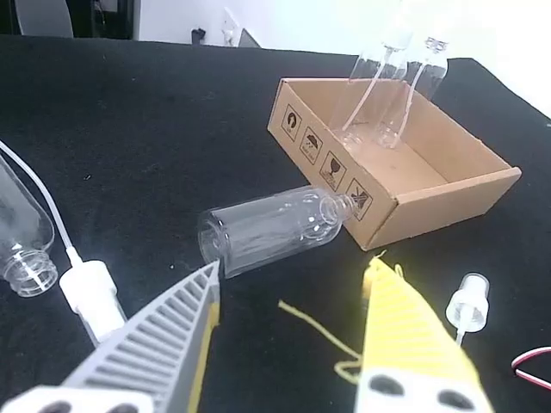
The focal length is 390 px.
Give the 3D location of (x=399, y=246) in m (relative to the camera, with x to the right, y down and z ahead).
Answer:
(0.100, 0.031, 0.315)

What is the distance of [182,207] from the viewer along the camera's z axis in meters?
0.301

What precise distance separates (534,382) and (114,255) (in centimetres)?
27.5

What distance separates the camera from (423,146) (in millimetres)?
412

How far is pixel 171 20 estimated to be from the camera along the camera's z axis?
1541 millimetres

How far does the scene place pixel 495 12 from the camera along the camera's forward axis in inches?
25.62

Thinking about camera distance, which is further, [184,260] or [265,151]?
[265,151]

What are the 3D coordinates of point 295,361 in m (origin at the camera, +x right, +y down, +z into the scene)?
(0.012, 0.090, 0.229)

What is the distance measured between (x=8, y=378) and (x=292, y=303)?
162 millimetres

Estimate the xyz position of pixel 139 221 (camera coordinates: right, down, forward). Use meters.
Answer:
(-0.100, 0.009, 0.284)

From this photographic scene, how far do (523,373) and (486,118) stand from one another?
16.51 inches

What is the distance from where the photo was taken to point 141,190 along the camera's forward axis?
0.308m

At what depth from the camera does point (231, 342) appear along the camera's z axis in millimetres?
233

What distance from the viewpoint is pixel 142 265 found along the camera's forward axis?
0.837 ft

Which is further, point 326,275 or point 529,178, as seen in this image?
point 529,178

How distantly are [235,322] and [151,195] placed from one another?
0.126 m

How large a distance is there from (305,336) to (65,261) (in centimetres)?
15.7

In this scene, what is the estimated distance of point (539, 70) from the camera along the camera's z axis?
0.616 m

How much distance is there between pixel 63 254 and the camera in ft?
0.810

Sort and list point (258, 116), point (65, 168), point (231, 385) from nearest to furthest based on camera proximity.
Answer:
point (231, 385) < point (65, 168) < point (258, 116)

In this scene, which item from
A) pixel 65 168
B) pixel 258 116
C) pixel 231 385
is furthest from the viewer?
pixel 258 116

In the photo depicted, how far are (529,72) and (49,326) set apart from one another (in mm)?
735
